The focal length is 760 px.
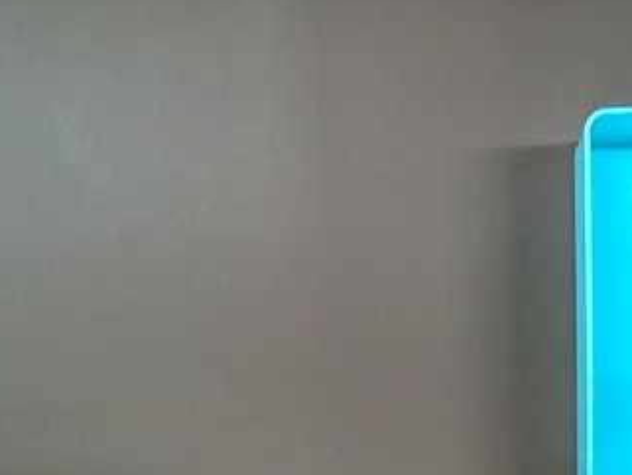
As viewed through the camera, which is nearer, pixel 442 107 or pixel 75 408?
pixel 442 107

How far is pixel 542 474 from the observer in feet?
1.923

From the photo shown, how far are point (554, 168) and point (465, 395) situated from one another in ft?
0.635

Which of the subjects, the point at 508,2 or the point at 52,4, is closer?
the point at 508,2

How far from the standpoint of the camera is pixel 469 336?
1.956 ft

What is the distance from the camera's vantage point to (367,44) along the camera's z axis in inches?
24.01

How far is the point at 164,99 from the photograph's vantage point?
639 millimetres

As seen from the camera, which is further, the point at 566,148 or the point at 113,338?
the point at 113,338

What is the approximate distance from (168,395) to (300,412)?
109mm

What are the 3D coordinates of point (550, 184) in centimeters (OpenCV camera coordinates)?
(18.5, -4.2, 58.5)

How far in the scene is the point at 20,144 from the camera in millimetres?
661

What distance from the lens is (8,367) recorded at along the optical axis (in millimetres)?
664

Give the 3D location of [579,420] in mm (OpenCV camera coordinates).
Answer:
(195, 136, 539)

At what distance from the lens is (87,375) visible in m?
0.652

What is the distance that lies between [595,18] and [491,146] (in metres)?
0.128

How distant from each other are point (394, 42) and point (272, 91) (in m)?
0.104

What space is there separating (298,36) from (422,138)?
127 mm

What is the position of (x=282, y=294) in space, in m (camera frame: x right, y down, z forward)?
(-0.025, 0.046, 0.623)

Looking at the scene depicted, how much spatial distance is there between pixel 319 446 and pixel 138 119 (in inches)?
11.87

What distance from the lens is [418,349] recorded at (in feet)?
1.980

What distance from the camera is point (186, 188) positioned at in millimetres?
637
